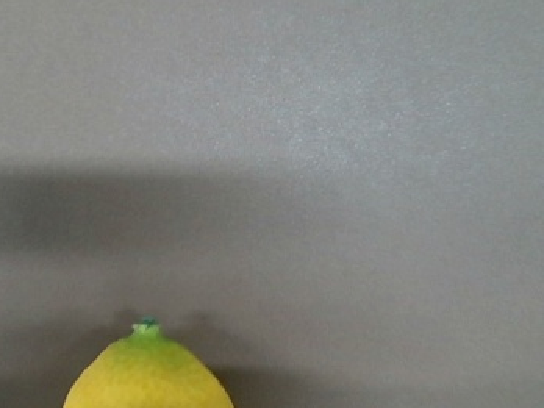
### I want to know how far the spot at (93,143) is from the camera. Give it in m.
0.203 meters

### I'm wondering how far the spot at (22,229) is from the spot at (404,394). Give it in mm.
148 millimeters

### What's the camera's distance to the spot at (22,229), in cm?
20.3 centimeters

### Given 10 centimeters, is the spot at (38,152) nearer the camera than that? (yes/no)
No

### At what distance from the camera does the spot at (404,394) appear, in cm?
22.1 centimeters

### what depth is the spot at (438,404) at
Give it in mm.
223 millimeters

